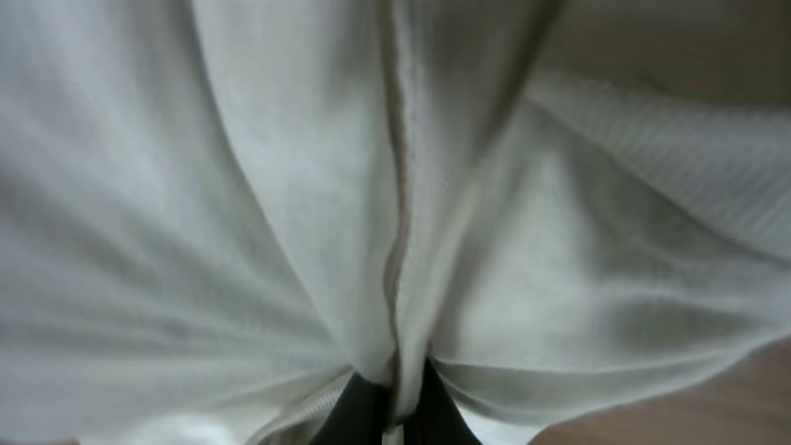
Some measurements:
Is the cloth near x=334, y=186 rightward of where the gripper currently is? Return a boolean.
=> false
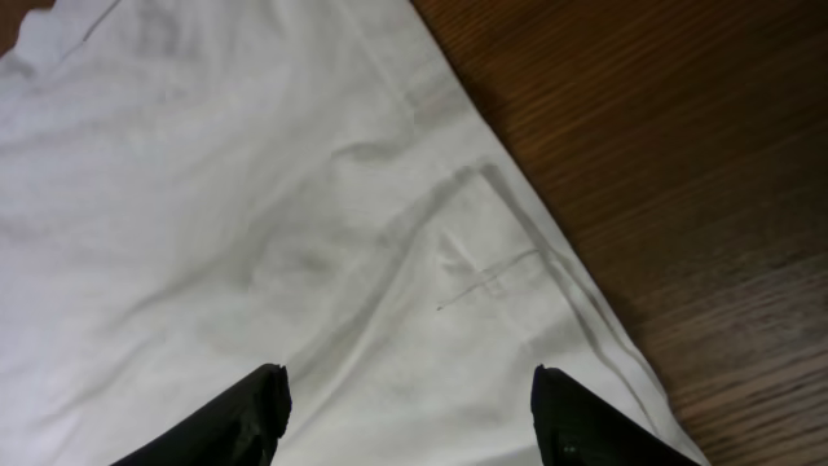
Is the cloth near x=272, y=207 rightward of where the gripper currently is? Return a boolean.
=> false
